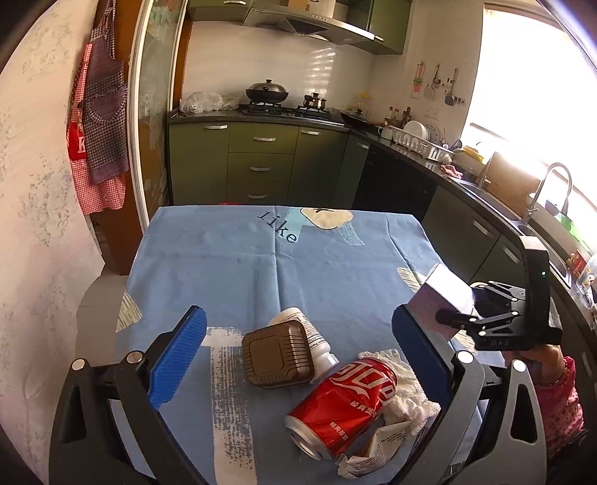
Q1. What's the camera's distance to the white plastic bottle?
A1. 0.212 m

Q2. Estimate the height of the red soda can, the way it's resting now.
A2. 0.066 m

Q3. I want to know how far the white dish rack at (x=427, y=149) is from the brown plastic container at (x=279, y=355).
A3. 1.464 m

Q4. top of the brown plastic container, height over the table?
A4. 0.066 m

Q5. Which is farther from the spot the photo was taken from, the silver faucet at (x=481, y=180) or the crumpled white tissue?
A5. The silver faucet

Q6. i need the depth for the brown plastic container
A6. 0.196 m

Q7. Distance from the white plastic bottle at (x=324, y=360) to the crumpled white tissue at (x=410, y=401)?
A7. 0.118 m

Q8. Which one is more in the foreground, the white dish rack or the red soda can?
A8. The red soda can

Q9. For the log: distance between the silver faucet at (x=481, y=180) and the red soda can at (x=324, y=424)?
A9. 1.490 m

